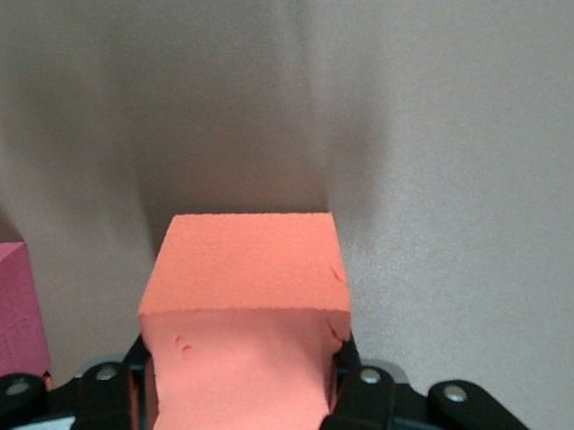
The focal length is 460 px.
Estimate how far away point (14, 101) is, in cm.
17.3
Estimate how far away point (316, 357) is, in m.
0.126
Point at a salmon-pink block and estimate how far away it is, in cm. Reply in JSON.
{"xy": [245, 312], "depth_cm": 12.1}
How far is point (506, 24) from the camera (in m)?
0.158
